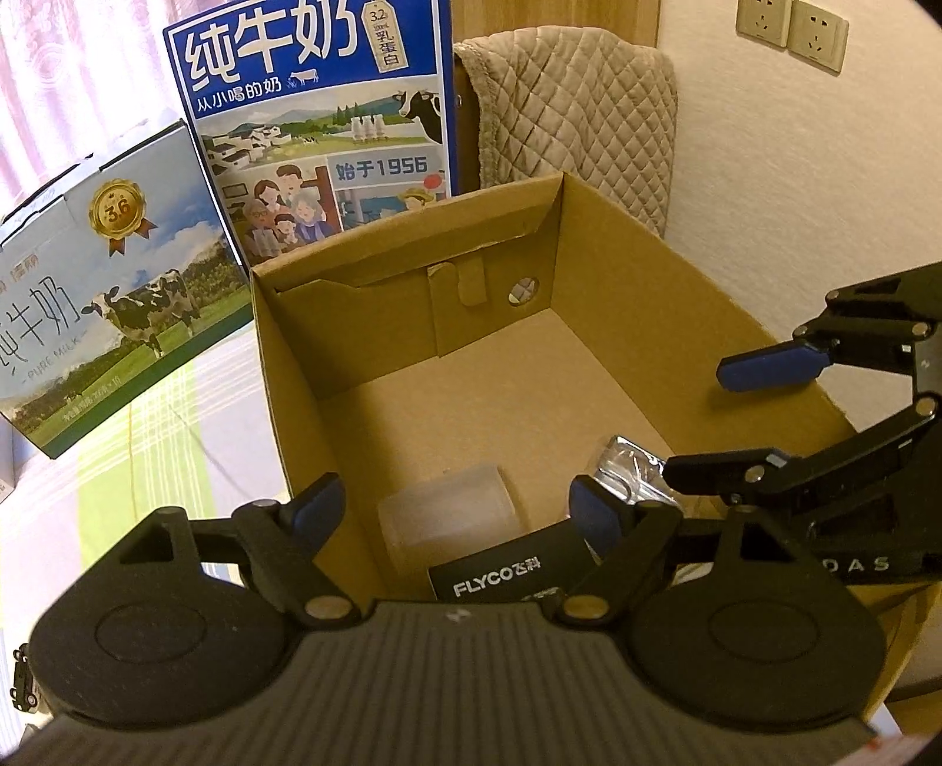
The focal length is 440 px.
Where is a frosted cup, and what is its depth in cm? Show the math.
Position in the image: (448, 519)
Endpoints: (384, 561), (507, 484)
Size in the image = √((507 - 384)² + (561 - 484)²) = 145 px
Physical size ≈ 8.8 cm
Distance = focal length × physical size / size in the image = 440 × 8.8 / 145 = 26.7 cm
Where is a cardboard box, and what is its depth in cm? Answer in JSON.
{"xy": [619, 248], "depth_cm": 25.2}
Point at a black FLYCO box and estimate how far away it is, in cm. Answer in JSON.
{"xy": [501, 575], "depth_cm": 19.5}
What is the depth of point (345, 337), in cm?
28.6
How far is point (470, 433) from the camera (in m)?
0.298
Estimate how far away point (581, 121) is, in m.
0.475
